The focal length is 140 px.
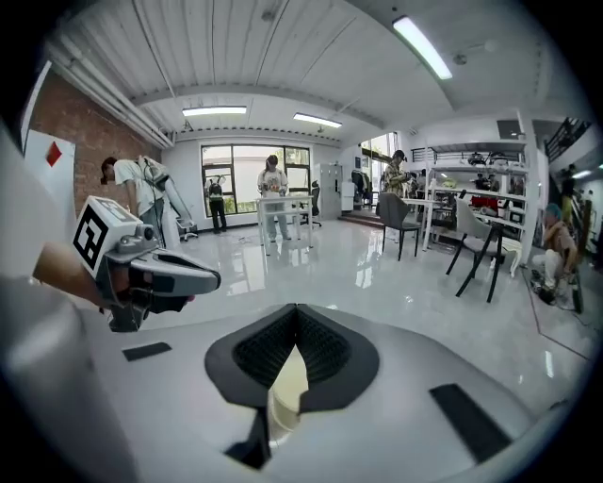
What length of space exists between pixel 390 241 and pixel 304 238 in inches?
61.89

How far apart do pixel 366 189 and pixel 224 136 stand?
16.641 ft

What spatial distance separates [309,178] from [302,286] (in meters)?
4.34

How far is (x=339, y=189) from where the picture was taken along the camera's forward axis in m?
4.57

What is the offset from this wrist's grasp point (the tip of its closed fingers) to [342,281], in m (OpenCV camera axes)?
(0.408, 0.358, 1.149)

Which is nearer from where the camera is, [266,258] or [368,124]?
[266,258]

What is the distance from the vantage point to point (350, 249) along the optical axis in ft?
6.63

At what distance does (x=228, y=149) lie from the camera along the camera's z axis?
11.809ft

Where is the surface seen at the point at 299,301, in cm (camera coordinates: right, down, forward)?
(0.0, 49.3, 103.7)

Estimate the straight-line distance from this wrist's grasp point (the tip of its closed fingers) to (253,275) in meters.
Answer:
1.45

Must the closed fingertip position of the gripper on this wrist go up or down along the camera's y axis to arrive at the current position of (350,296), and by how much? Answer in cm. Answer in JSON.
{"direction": "down", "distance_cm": 41.8}

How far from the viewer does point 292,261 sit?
1722 millimetres

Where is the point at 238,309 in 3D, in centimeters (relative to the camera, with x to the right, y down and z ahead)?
(-44.6, 53.8, 94.1)

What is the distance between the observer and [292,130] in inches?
146.34

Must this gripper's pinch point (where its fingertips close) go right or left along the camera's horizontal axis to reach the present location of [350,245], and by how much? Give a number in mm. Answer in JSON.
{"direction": "right", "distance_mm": 833}

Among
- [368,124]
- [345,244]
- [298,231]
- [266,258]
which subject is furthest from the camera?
[368,124]

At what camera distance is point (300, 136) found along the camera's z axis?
155.23 inches

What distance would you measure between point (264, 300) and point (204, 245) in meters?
2.14

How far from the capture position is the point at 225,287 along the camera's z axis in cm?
121.5

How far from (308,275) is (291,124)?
405.4cm

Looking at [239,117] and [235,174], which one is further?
[235,174]

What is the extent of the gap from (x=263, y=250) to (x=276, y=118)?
3.31 metres

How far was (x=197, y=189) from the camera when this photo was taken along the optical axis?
3377 mm

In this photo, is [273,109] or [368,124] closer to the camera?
[273,109]

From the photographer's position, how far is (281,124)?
334.1 cm

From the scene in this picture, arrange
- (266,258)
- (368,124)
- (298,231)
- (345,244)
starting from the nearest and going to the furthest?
(266,258), (345,244), (298,231), (368,124)

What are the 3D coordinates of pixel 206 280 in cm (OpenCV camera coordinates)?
(-10.7, 5.0, 14.4)
